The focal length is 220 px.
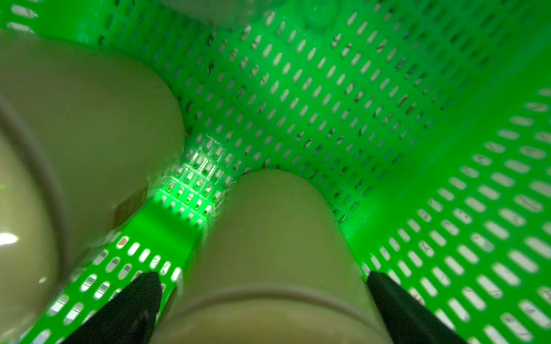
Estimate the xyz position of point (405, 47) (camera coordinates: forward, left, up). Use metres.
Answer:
(0.116, -0.067, 0.060)

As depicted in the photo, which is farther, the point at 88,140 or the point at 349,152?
the point at 349,152

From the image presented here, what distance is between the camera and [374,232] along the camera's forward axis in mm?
144

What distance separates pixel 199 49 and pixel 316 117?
2.82 inches

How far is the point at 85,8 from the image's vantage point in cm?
10.2

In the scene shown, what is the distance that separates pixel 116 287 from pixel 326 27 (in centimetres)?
17.0

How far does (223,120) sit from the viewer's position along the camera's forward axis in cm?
12.6

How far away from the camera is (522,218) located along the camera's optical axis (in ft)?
0.32

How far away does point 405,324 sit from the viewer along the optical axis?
0.08 metres

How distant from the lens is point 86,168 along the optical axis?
0.06m

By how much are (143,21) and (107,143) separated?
0.07 m

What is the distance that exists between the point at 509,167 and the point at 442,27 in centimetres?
6.9

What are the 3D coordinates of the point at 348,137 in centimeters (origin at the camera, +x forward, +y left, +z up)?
(13.1, -4.2, 1.9)

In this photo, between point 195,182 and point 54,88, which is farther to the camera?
point 195,182

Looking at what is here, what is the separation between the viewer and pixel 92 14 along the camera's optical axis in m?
0.10

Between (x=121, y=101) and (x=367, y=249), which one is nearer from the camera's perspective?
(x=121, y=101)

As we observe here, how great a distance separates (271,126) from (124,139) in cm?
7.4

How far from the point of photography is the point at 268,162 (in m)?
0.14

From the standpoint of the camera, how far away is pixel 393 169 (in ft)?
0.45

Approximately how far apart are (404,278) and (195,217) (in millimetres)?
125

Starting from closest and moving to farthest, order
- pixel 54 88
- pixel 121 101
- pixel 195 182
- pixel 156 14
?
pixel 54 88, pixel 121 101, pixel 156 14, pixel 195 182

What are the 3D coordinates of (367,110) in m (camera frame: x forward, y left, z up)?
(0.127, -0.051, 0.032)

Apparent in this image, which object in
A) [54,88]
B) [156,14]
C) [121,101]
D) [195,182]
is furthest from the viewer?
[195,182]
